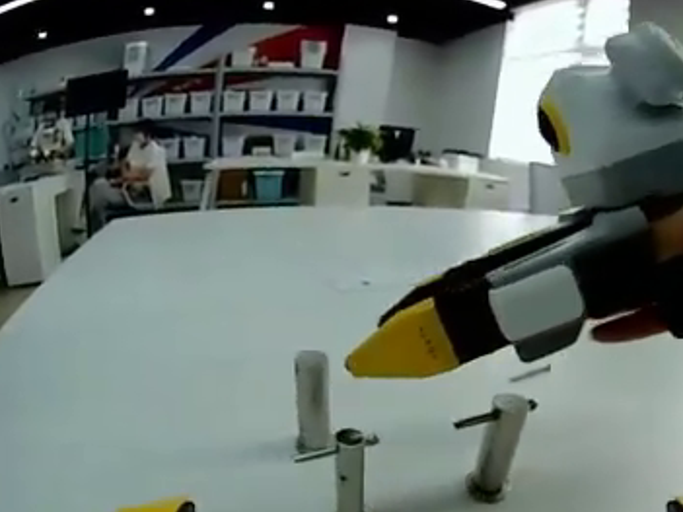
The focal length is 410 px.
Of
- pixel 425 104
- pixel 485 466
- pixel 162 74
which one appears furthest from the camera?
pixel 425 104

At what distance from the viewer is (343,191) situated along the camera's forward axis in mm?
2917

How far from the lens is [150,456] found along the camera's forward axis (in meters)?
0.220

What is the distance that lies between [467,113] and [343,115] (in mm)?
1602

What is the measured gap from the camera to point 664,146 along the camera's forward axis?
116 millimetres

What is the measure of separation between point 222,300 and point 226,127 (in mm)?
4917

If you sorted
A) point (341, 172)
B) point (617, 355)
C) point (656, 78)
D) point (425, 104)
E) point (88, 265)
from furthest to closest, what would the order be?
point (425, 104)
point (341, 172)
point (88, 265)
point (617, 355)
point (656, 78)

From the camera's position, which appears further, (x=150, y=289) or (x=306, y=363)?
(x=150, y=289)

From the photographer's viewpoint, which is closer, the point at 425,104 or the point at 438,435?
the point at 438,435

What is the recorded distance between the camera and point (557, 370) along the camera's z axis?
327 mm

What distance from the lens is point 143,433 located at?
0.790ft

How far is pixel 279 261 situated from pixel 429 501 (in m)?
0.455

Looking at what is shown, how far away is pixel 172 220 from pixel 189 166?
14.343 feet

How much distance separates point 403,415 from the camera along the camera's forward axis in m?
0.271

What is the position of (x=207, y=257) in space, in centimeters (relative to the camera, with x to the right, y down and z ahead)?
(-21.0, -0.3, 62.4)

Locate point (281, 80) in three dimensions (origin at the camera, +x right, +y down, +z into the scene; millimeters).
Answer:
(-850, -2274, 4997)

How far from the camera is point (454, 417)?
0.268 m

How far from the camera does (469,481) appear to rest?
20.3 cm

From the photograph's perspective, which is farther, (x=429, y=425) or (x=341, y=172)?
(x=341, y=172)

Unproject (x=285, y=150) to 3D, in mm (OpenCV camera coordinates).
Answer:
(-733, -1323, 5056)

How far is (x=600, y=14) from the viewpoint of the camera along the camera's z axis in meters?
2.719

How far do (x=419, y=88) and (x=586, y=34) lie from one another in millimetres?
2810

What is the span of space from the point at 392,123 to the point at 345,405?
557.7 centimetres
